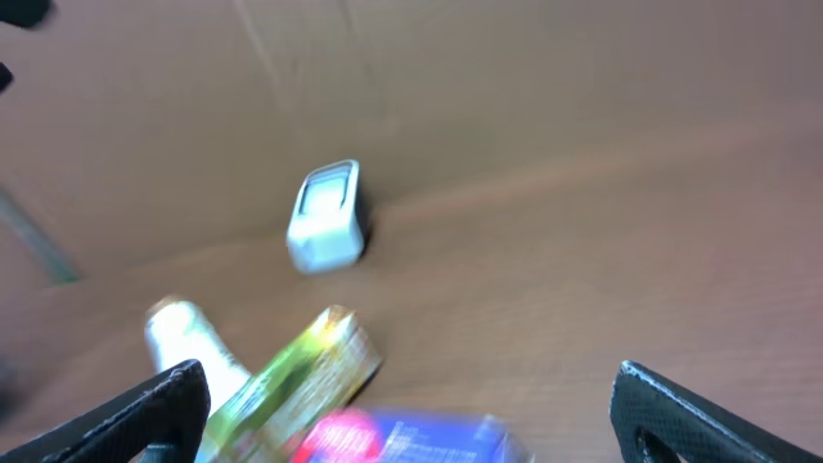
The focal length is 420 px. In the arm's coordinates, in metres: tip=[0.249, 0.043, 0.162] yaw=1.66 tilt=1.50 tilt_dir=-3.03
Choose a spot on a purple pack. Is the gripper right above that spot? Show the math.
Purple pack: at (358, 436)
Going straight down, the gripper lands: below the image
Offset right in the image ≈ -0.070 m
Offset up in the image ≈ 0.079 m
Image right, in the arm's axes = (cos(yaw), sin(yaw)) = (cos(1.66), sin(1.66)) = (-0.089, 0.996)
Image up, in the arm's axes = (-sin(yaw), cos(yaw)) = (-0.996, -0.089)
Move = offset right × image right + offset up × image up = -0.070 × (-0.089, 0.996) + 0.079 × (-0.996, -0.089) = (-0.072, -0.077) m
Target = tip + move = (0.249, 0.043) + (-0.072, -0.077) = (0.177, -0.034) m
Length of the move = √((-0.072)² + (-0.077)²) = 0.105 m
Lined up (within 0.02 m)? 0.105 ≥ 0.02, so no
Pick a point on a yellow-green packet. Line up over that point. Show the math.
Yellow-green packet: at (313, 377)
Going straight down, the gripper lands: below the image
Offset right in the image ≈ -0.121 m
Offset up in the image ≈ 0.147 m
Image right, in the arm's axes = (cos(yaw), sin(yaw)) = (cos(1.66), sin(1.66)) = (-0.089, 0.996)
Image up, in the arm's axes = (-sin(yaw), cos(yaw)) = (-0.996, -0.089)
Move = offset right × image right + offset up × image up = -0.121 × (-0.089, 0.996) + 0.147 × (-0.996, -0.089) = (-0.136, -0.134) m
Target = tip + move = (0.249, 0.043) + (-0.136, -0.134) = (0.113, -0.091) m
Length of the move = √((-0.136)² + (-0.134)²) = 0.191 m
Lined up to begin with (within 0.02 m)? 0.191 ≥ 0.02, so no
